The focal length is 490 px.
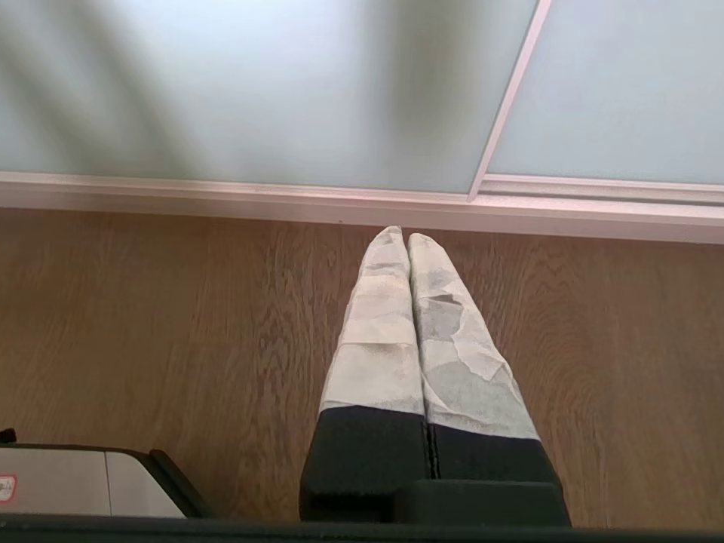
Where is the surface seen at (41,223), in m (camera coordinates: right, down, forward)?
(-0.541, -0.081, 0.810)

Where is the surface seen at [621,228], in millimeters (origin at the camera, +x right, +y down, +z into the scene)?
(415, -70, 779)

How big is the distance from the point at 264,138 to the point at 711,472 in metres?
0.776

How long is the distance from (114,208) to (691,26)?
820 millimetres

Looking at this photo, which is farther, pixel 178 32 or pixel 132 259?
pixel 132 259

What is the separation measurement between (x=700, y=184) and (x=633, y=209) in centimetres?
9.0

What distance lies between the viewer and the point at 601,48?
1.565 ft

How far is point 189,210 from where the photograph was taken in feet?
2.648

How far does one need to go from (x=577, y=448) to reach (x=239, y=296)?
0.548 m

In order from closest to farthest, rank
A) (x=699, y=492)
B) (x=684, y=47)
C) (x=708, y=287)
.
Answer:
(x=684, y=47) < (x=699, y=492) < (x=708, y=287)

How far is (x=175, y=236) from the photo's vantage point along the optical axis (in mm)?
805

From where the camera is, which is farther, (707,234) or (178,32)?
(707,234)

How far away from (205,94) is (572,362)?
63.2 centimetres

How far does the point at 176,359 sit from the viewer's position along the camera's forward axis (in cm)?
72.7

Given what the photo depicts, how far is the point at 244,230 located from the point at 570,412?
0.579m

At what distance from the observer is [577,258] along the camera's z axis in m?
0.796

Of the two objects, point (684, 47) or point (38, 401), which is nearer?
point (684, 47)

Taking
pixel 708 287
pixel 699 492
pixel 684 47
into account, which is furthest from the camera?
pixel 708 287

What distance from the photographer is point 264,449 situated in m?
0.680

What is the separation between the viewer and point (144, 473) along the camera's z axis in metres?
0.362

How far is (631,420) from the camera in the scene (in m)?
0.707

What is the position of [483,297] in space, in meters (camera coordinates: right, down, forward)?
(0.192, 0.041, 0.770)

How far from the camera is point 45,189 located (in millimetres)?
781
